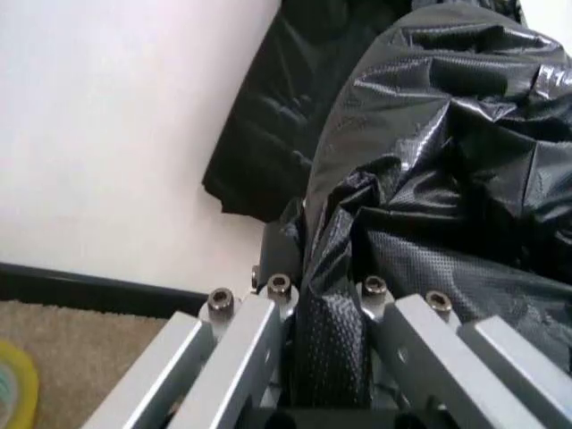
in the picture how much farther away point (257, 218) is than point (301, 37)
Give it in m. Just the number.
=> 0.101
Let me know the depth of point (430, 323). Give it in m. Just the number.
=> 0.074
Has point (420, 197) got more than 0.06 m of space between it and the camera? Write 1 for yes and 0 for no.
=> 1
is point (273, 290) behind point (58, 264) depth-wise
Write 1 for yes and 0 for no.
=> 0
